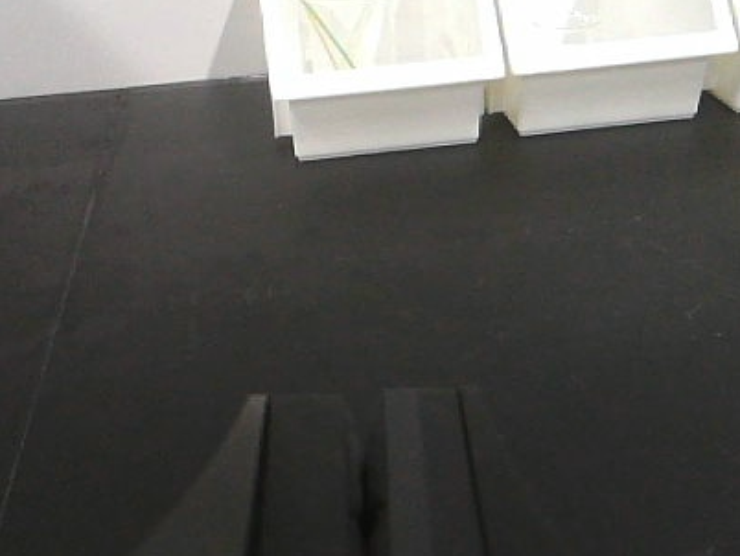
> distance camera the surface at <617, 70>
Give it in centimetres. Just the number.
60.1
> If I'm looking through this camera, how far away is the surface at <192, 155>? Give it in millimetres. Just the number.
639
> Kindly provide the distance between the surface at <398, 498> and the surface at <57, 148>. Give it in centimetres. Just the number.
63.1
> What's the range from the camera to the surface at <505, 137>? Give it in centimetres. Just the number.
63.4
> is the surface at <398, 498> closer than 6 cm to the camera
nope
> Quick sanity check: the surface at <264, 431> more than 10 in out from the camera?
nope
